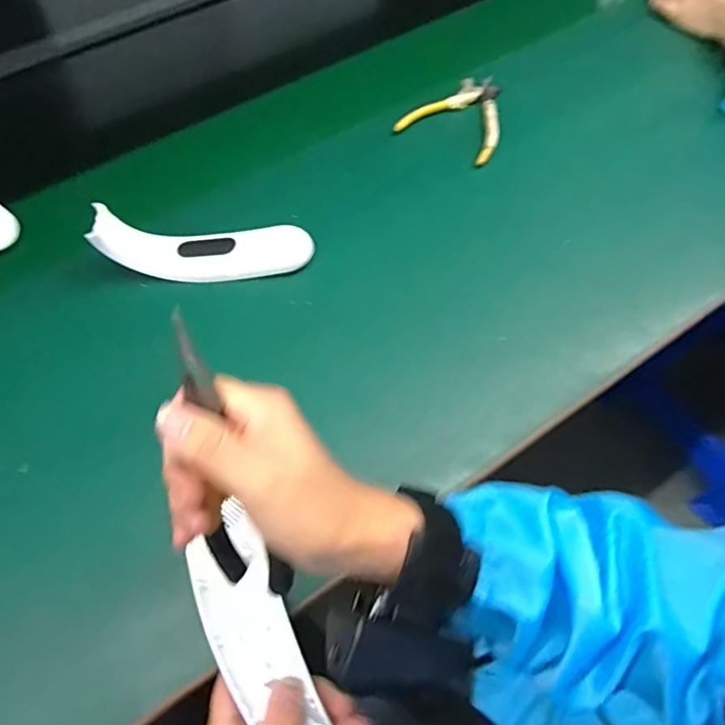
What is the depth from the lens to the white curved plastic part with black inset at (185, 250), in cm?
51.6
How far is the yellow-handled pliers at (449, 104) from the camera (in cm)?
62.8
